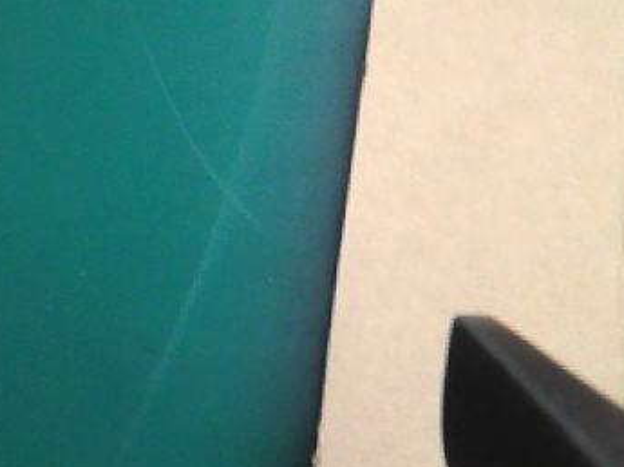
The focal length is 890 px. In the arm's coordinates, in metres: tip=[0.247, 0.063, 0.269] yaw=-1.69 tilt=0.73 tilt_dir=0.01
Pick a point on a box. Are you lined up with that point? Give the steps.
Box: at (498, 129)
Going straight down, the gripper lands at: (260, 453)
Offset right in the image ≈ 0.094 m
Offset up in the image ≈ 0.111 m
Image right, in the arm's axes = (cos(yaw), sin(yaw)) = (cos(-1.69), sin(-1.69)) = (-0.119, -0.993)
Image up, in the arm's axes = (-sin(yaw), cos(yaw)) = (0.993, -0.119)
Move = offset right · image right + offset up · image up = 0.094 · (-0.119, -0.993) + 0.111 · (0.993, -0.119) = (0.099, -0.107) m
Goal = tip + move = (0.247, 0.063) + (0.099, -0.107) = (0.346, -0.044) m
Length of the move = √(0.099² + (-0.107)²) = 0.146 m
Lined up (within 0.02 m)? 0.146 ≥ 0.02, so no
